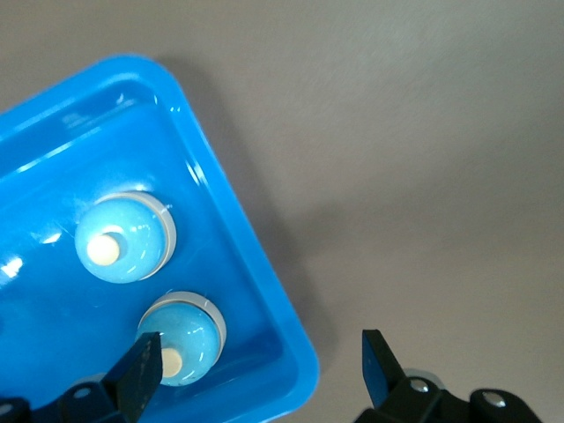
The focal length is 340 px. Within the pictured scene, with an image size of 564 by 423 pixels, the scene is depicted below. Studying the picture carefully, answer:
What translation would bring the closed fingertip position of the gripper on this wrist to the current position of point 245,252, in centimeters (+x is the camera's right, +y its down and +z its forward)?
(-1.4, -3.5, 5.4)

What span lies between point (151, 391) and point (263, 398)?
0.13 m

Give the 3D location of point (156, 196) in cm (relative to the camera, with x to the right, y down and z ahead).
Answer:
(-9.2, -1.2, 24.4)

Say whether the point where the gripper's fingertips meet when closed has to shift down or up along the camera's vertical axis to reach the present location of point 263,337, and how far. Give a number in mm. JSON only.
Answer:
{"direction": "down", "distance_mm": 36}

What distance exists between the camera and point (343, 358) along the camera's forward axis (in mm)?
266

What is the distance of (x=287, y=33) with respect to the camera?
0.23 meters

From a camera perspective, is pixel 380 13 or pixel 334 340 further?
pixel 334 340

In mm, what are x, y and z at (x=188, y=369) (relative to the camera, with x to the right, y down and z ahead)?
(-64, 104, 225)

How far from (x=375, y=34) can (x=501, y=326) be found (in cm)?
23.4

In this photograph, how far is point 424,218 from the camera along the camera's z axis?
0.24 metres

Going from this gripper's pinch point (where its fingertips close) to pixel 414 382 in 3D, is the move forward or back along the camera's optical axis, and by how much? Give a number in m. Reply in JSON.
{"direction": "back", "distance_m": 0.059}

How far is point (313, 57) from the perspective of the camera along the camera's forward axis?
22.8 centimetres

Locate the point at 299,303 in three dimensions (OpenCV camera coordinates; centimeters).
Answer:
(1.1, 6.9, 25.8)

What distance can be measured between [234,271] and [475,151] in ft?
0.63

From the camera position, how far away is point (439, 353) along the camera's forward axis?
26.4cm

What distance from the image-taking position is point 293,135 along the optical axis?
237 mm

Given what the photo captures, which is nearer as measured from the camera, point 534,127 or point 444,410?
point 444,410

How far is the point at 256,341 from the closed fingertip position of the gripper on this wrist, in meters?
0.11

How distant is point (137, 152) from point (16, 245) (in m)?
0.12

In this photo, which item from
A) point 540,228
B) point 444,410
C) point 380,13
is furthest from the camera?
point 540,228

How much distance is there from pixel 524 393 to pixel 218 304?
25.1cm

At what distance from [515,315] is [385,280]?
4.12 inches

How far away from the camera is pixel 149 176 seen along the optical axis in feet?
0.79

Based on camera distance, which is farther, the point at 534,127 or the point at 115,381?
the point at 534,127

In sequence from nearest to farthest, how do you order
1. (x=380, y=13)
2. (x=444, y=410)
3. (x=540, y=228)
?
1. (x=444, y=410)
2. (x=380, y=13)
3. (x=540, y=228)

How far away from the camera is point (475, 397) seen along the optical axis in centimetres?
9.7

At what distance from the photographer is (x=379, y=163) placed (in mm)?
239
